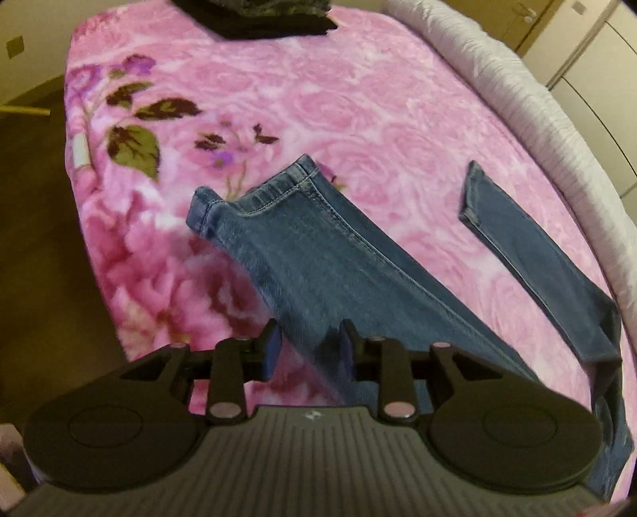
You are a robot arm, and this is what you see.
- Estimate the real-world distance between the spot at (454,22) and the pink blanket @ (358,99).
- roughly 62.1cm
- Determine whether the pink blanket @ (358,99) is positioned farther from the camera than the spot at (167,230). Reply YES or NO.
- YES
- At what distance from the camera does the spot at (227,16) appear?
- roughly 32.7cm
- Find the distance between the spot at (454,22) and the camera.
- roughly 60.4cm
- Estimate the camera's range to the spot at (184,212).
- roughly 21.0cm
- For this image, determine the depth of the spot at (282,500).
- roughly 3.8cm
